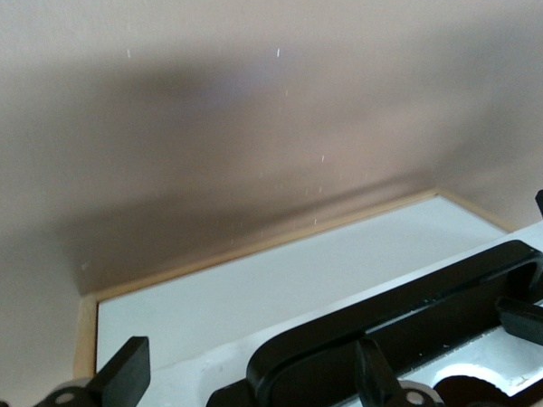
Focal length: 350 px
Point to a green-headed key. no green-headed key visible
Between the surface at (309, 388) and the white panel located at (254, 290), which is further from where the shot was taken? the white panel located at (254, 290)
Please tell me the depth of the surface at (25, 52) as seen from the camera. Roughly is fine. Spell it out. one hundred eighty-five millimetres
